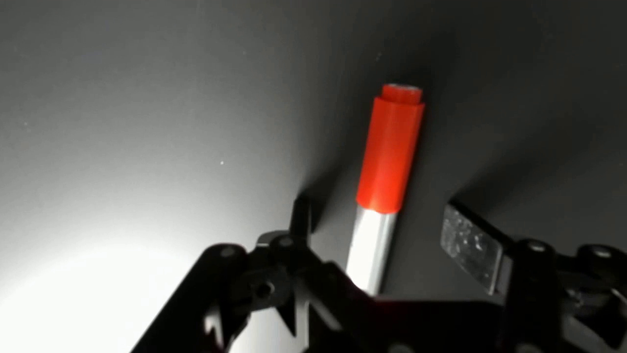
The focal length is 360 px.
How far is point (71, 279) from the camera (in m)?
0.184
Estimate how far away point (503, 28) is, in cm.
13.2
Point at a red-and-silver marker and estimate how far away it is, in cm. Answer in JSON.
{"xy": [397, 109], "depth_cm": 12.7}
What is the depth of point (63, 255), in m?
0.178
